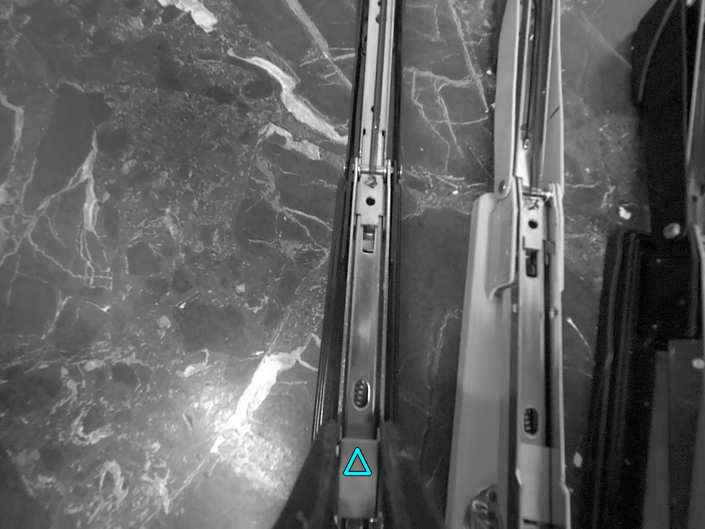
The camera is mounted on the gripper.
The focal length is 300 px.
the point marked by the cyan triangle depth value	0.08 meters
